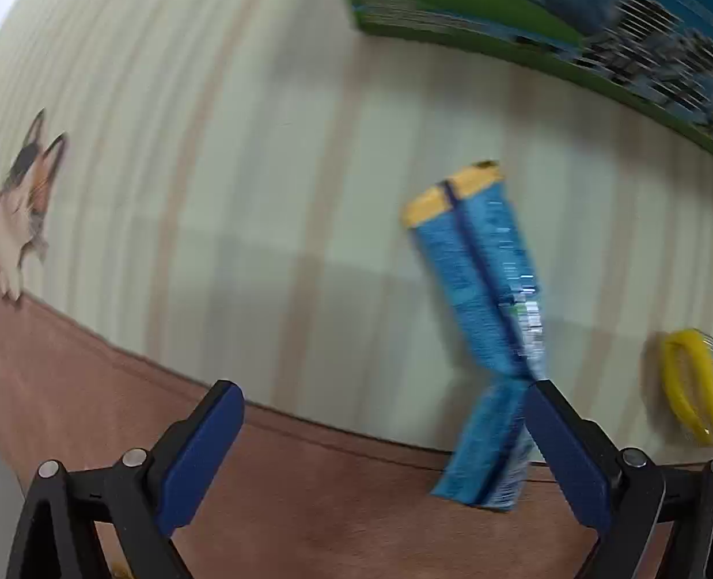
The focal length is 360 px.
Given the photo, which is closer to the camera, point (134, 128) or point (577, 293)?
point (577, 293)

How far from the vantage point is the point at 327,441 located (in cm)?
14.9

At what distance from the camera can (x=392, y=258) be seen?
141 mm

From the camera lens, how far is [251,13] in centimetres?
14.3

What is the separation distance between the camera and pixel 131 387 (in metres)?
0.161

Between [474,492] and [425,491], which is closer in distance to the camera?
[474,492]

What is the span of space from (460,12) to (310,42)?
0.073m

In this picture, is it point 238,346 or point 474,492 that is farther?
point 238,346

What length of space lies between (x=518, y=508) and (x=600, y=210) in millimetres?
151

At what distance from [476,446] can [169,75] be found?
23.8 cm

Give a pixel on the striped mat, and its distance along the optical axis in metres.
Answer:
(207, 149), 0.148 metres

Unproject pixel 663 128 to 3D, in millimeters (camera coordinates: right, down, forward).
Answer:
(160, -85, 118)

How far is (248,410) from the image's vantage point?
0.501 feet

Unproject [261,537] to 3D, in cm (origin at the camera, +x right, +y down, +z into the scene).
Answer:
(-5.6, 13.9, 15.8)

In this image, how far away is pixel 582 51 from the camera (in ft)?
0.330

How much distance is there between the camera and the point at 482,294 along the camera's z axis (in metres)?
0.121

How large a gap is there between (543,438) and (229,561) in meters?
0.200

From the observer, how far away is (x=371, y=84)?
137mm
